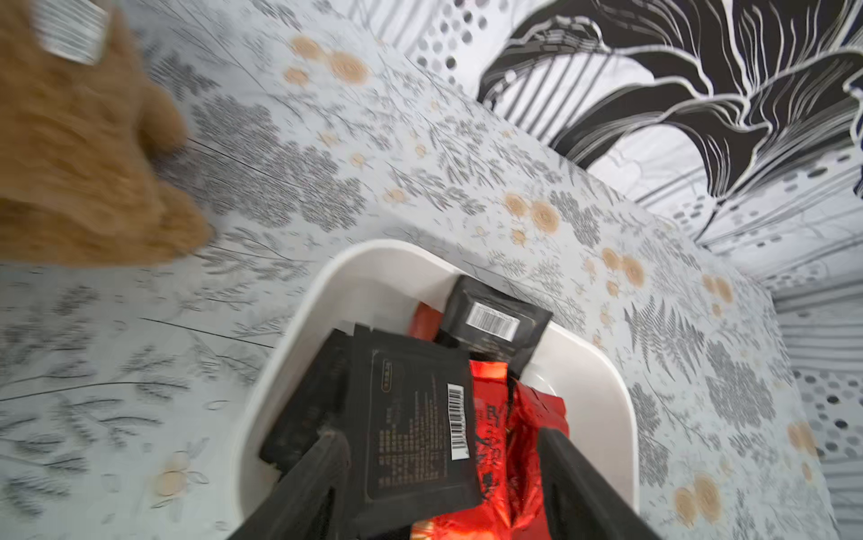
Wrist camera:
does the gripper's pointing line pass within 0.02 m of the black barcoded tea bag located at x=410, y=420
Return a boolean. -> false
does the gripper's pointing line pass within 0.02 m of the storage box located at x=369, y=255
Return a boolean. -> false
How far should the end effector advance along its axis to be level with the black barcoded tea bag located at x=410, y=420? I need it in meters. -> 0.044
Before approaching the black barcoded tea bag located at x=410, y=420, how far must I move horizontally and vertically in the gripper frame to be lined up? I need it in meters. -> left: 0.013, then down: 0.045
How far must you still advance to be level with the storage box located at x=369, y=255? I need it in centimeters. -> 10.8
